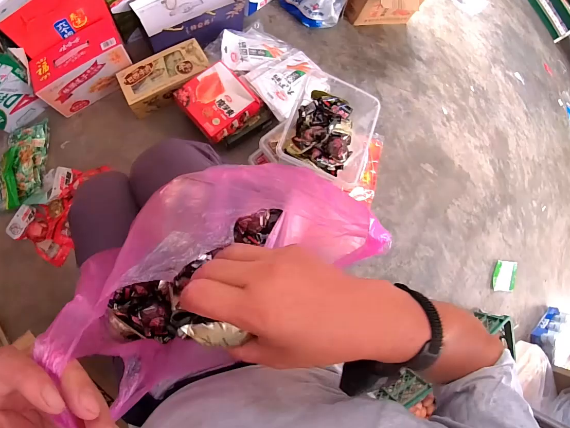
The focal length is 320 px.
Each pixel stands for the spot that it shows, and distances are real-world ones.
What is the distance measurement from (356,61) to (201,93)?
0.591m

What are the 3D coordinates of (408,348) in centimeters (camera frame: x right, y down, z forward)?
(10.0, 10.0, 21.7)

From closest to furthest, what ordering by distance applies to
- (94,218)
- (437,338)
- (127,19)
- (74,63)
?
(437,338) → (94,218) → (74,63) → (127,19)

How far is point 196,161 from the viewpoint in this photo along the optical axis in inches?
17.18

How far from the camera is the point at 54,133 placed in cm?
80.6

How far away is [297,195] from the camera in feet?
0.918

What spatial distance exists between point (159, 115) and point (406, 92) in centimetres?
86.1

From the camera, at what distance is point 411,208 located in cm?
101.9

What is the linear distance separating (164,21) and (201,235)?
2.660 feet

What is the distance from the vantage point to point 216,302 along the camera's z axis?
0.628 ft

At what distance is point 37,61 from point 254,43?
25.68 inches

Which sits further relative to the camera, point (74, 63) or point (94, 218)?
point (74, 63)

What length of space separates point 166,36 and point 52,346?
870 millimetres

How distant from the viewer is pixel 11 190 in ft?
2.298

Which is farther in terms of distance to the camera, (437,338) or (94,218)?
(94,218)

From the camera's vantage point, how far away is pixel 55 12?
53.5 cm

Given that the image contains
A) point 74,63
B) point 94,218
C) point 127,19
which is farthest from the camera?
point 127,19

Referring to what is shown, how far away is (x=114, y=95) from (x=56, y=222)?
0.436 meters

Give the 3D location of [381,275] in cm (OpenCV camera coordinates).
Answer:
(31.6, 19.3, 98.7)

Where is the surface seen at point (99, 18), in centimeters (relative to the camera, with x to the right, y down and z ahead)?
(-48.9, -56.6, 65.6)

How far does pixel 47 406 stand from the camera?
0.093m

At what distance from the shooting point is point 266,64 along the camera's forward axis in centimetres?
86.3
